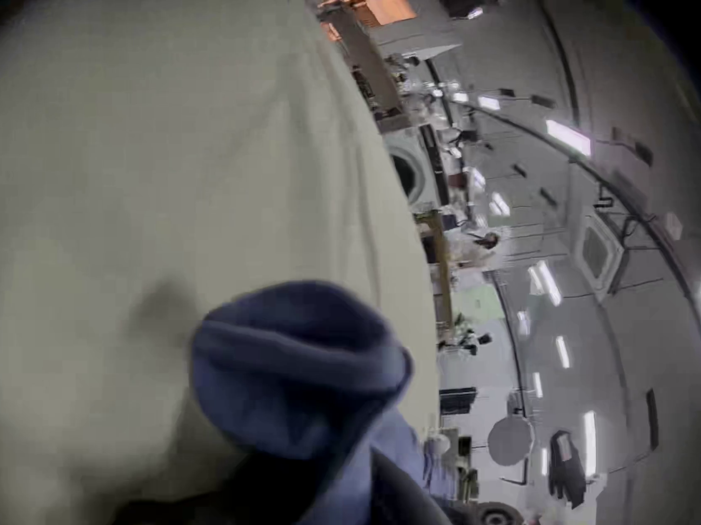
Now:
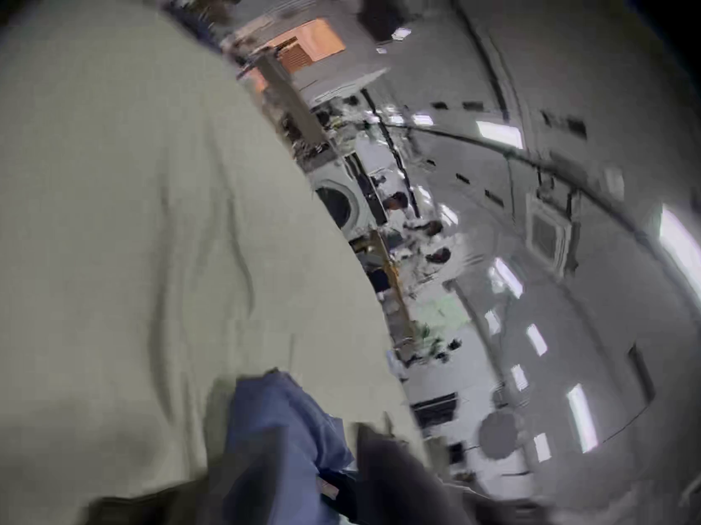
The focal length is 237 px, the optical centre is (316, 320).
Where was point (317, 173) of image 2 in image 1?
[387, 138]
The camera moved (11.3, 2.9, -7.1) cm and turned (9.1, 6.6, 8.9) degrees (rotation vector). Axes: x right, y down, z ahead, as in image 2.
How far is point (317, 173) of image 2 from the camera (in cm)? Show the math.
Same point in image 1: (387, 138)
Lens distortion: too large to triangulate
Depth by eye: about 132.7 cm
